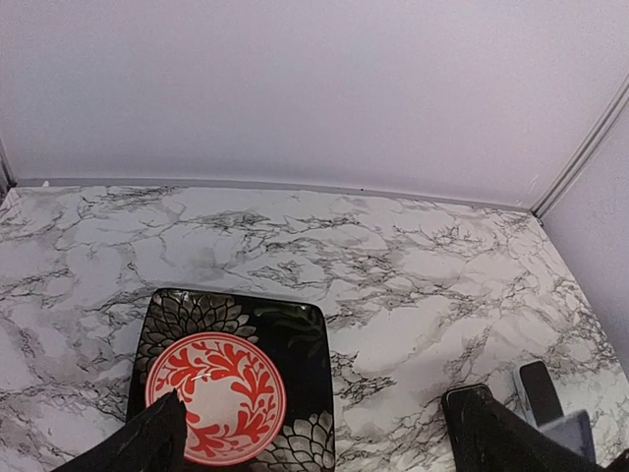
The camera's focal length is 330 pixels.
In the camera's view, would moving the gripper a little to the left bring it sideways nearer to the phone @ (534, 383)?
no
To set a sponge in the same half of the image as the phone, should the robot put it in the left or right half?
right
